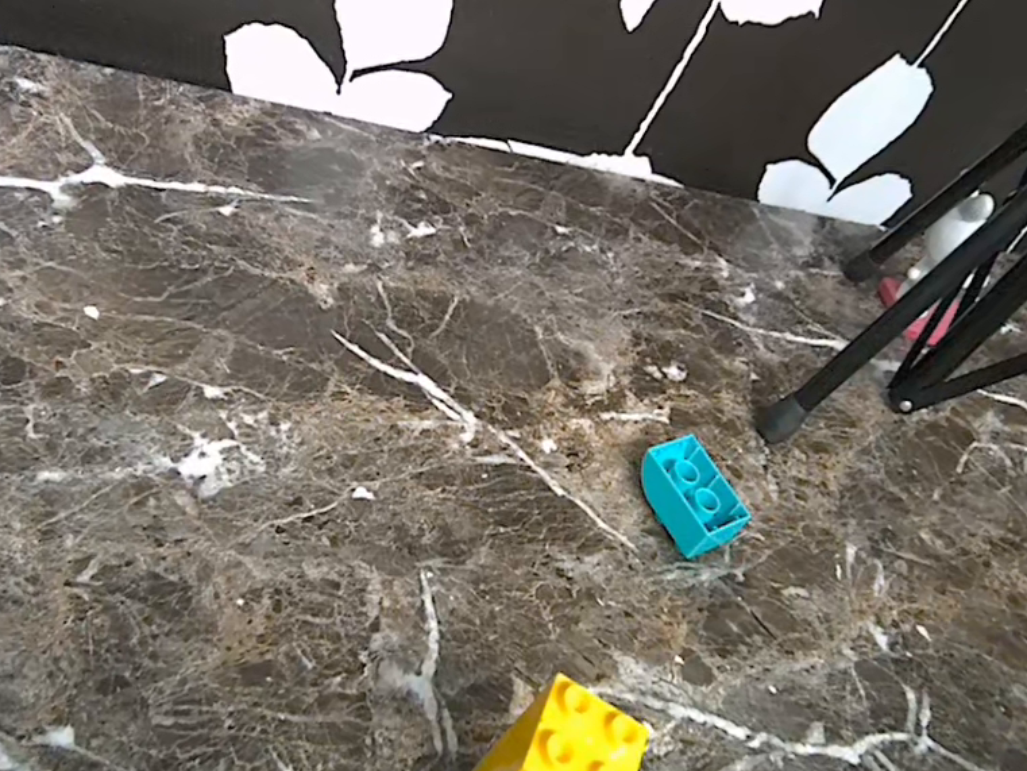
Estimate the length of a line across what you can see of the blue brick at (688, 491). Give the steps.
True size: about 5.2 cm
Edges: (659, 445), (722, 544)
Apparent size = sqrt((722 - 659)^2 + (544 - 445)^2) = 117 px
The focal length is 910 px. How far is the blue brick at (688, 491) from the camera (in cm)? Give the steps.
Distance = focal length * true size / apparent size = 910 * 5.2 / 117 = 40.4 cm
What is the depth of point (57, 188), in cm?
41.9
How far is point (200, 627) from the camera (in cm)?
32.0
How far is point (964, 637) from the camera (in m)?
0.466
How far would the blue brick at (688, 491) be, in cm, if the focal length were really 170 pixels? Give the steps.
Distance = focal length * true size / apparent size = 170 * 5.2 / 117 = 7.6 cm
